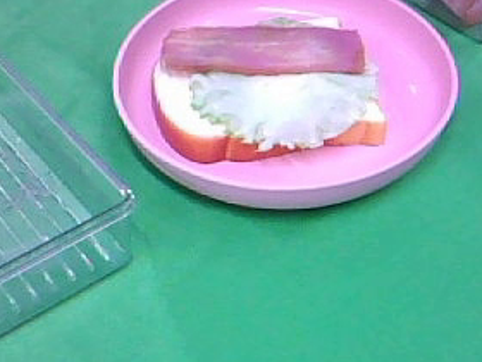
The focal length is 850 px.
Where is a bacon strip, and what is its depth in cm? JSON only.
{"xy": [255, 49], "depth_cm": 53.4}
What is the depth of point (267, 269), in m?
0.460
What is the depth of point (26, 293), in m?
0.422
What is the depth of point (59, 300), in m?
0.442
